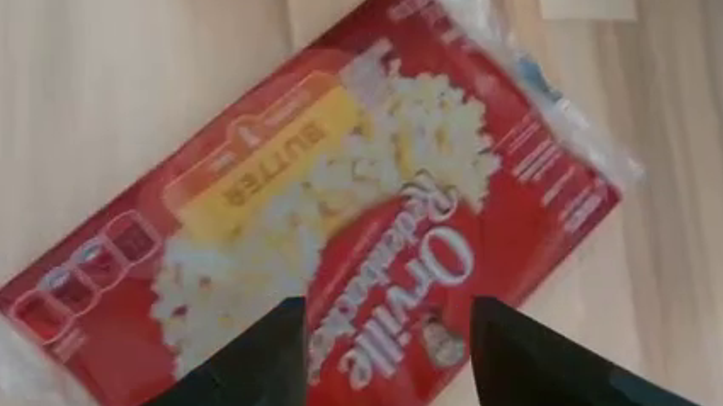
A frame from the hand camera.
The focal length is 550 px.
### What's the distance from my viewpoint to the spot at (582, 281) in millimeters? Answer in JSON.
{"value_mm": 192}

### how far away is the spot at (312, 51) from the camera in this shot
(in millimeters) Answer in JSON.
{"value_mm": 168}

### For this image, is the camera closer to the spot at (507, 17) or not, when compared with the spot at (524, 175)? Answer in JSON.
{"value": false}

